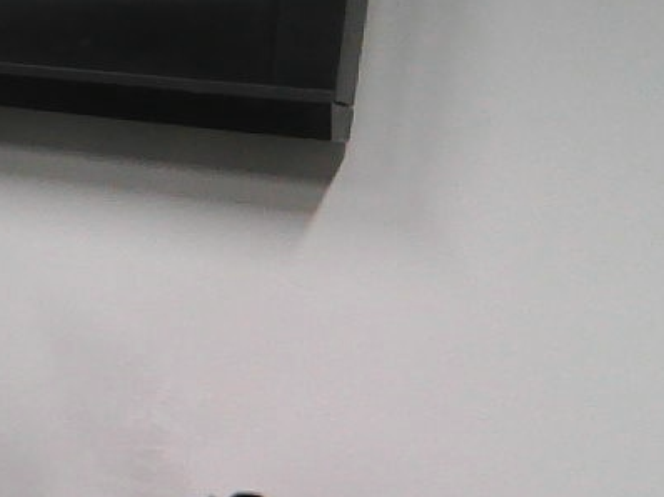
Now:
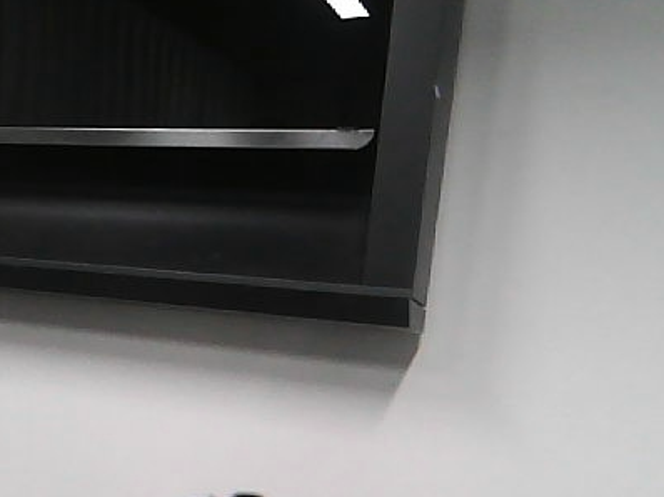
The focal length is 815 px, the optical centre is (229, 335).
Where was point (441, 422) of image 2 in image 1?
[367, 245]
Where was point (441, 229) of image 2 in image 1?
[372, 1]
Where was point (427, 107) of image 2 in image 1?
out of view
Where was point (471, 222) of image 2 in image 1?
out of view
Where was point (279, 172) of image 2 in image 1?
out of view
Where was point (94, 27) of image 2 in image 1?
out of view
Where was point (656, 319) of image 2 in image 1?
[625, 116]
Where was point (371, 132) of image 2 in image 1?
out of view
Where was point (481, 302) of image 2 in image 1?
[419, 98]
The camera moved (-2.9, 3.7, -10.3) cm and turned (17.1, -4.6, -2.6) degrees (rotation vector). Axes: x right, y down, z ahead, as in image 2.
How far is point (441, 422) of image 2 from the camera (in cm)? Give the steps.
In image 1: (367, 245)
Lens distortion: small
With the camera's turn undone = (367, 245) rotated by (-17.1, 4.6, 2.6) degrees = (437, 499)
Shift in y = 499 - 422 = 77 px
Pixels from centre = 499 - 335 = 164 px
Depth = (focal length × move down - pixels from centre × move ahead) / shift = (815 × 3.7 - 164 × (-10.3)) / 77 = (3015.5 - (-1689.2)) / 77 = 4704.7 / 77 = 61.1 cm
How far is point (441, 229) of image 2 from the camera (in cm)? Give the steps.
In image 1: (372, 1)
Lens distortion: small
With the camera's turn undone = (372, 1) rotated by (-17.1, 4.6, 2.6) degrees = (437, 266)
Shift in y = 266 - 229 = 37 px
Pixels from centre = 266 - 335 = -69 px
Depth = (focal length × move down - pixels from centre × move ahead) / shift = (815 × 3.7 - (-69) × (-10.3)) / 37 = (3015.5 - 710.7) / 37 = 2304.8 / 37 = 62.3 cm
